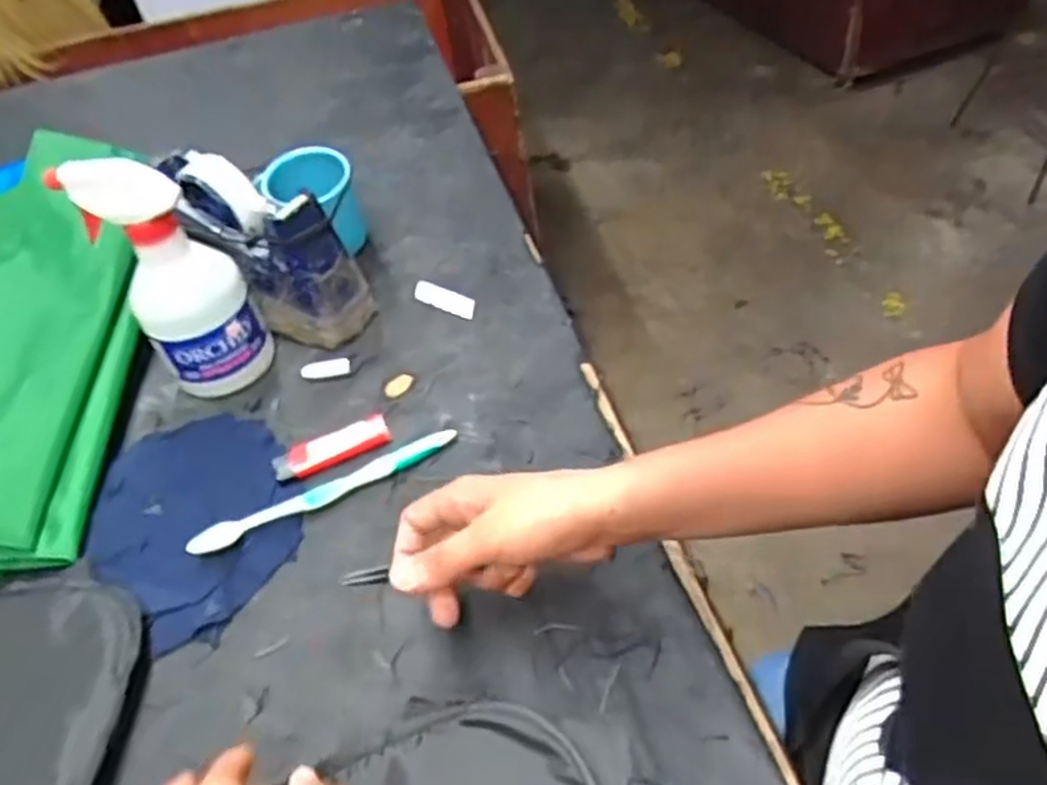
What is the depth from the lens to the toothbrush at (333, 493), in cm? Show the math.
Opposite edges: (185, 552), (457, 437)
Real span across the line of sight ≈ 19.4 cm
Span in the image = sqrt((457 - 185)^2 + (552 - 437)^2) = 295 px
Focal length ≈ 800 px
Depth = focal length * real span / span in the image = 800 * 19.4 / 295 = 52.6 cm
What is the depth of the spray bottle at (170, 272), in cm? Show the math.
Opposite edges: (95, 158), (247, 387)
Real span across the line of sight ≈ 19.8 cm
Span in the image = sqrt((247 - 95)^2 + (387 - 158)^2) = 275 px
Depth = focal length * real span / span in the image = 800 * 19.8 / 275 = 57.6 cm
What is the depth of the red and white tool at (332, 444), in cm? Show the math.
Opposite edges: (275, 472), (387, 425)
Real span across the line of sight ≈ 8.4 cm
Span in the image = sqrt((387 - 275)^2 + (472 - 425)^2) = 121 px
Depth = focal length * real span / span in the image = 800 * 8.4 / 121 = 55.5 cm
